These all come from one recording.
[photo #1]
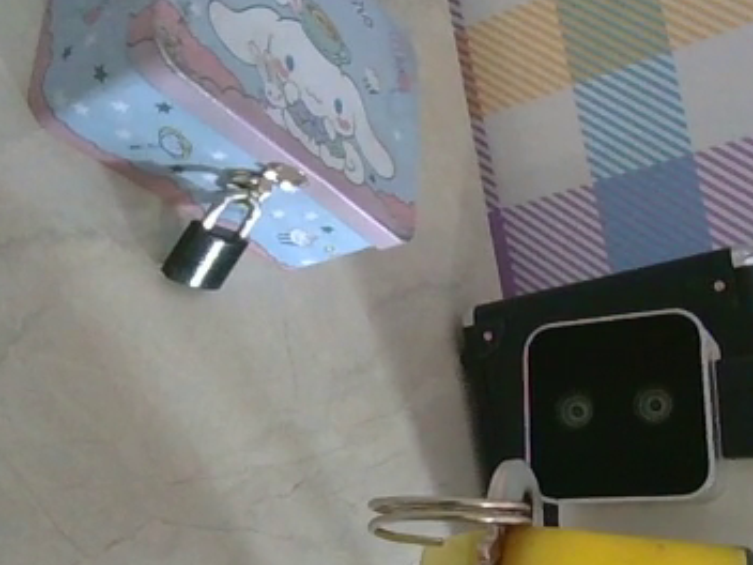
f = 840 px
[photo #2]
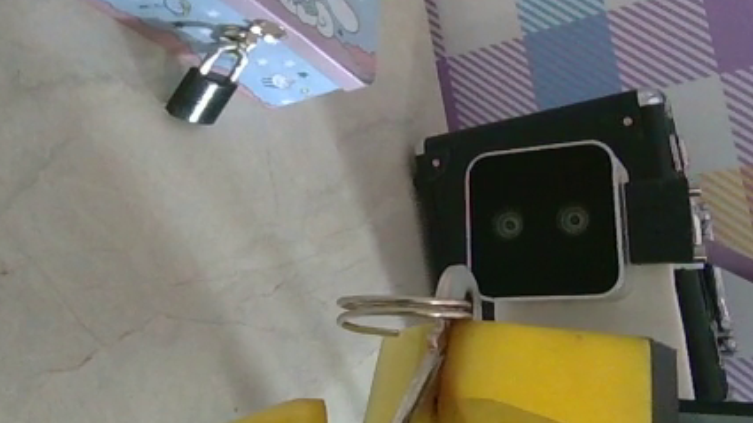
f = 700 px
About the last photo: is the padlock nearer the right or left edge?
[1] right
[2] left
2
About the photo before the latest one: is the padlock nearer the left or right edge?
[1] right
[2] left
2
